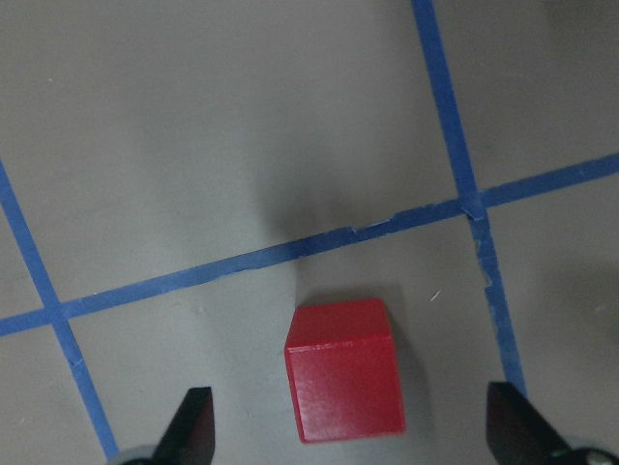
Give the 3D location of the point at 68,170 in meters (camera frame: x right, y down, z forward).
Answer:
(-0.131, -0.032, 0.238)

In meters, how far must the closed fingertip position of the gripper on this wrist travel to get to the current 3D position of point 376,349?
0.040

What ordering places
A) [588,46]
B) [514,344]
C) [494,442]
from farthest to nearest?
1. [514,344]
2. [588,46]
3. [494,442]

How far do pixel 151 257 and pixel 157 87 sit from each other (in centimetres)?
8.9

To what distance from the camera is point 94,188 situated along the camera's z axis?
0.239 m

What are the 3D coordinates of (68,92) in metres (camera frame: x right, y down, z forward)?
(-0.127, -0.072, 0.230)

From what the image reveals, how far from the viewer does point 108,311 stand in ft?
0.826

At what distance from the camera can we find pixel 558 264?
230 mm

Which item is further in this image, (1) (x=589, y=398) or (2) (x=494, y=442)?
(1) (x=589, y=398)

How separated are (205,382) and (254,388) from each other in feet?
0.094

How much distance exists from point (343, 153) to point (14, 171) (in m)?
0.177

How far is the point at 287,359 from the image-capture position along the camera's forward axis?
200 millimetres

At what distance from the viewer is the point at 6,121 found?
0.772 ft

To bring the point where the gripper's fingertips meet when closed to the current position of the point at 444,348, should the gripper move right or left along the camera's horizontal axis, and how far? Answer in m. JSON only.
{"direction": "right", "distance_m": 0.059}

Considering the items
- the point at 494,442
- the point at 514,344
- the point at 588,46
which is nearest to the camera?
the point at 494,442

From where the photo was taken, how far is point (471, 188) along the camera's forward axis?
0.226 meters

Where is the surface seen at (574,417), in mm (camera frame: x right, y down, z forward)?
(144, 102, 246)

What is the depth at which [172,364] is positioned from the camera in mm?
256

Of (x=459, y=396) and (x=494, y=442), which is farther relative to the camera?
(x=459, y=396)

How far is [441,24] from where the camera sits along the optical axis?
21.2 centimetres

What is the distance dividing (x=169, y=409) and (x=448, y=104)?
228 millimetres

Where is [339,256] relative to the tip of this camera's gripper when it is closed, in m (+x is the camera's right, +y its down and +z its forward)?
(0.002, -0.045, 0.077)

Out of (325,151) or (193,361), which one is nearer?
(325,151)

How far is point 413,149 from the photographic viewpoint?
22.4 cm

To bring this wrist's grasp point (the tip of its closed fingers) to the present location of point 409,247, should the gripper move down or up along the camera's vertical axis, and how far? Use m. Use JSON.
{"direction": "up", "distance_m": 0.050}

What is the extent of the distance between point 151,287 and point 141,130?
8.5 cm

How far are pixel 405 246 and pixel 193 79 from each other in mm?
137
